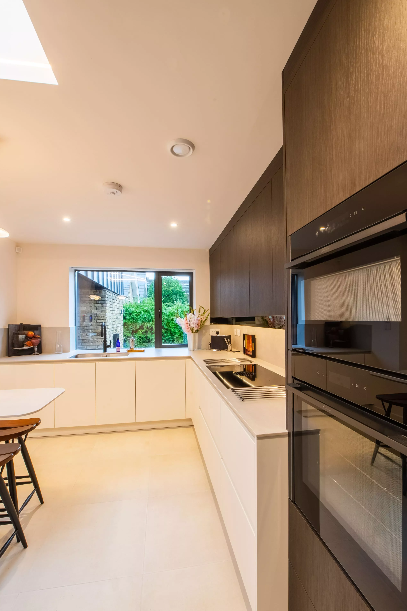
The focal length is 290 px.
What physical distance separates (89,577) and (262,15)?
253 centimetres

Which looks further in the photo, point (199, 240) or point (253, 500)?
point (199, 240)

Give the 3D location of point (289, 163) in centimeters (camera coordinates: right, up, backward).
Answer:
(34, 56, -113)

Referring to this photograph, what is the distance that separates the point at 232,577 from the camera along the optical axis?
1496mm

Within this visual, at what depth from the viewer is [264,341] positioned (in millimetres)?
2718

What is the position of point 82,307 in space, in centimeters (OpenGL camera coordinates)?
(-168, -3, -402)

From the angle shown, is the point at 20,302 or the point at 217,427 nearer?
the point at 217,427

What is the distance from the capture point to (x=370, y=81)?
677mm

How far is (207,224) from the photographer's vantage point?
298cm

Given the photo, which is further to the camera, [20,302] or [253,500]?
[20,302]

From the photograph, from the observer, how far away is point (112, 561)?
161 cm

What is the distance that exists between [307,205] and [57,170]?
1672 millimetres

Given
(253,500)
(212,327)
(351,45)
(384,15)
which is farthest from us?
(212,327)

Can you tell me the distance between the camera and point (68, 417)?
3.23 meters

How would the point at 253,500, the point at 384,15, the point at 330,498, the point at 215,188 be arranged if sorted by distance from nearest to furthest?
the point at 384,15 → the point at 330,498 → the point at 253,500 → the point at 215,188

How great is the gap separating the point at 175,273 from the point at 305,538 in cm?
351

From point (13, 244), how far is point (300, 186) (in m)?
3.73

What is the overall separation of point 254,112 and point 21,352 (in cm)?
351

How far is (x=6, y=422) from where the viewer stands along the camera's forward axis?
1909 millimetres

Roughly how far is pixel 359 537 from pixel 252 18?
1.58 metres

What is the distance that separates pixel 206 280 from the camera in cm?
410

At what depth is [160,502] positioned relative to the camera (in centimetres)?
210

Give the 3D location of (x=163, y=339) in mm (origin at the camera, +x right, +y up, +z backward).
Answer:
(-570, -483, -4168)
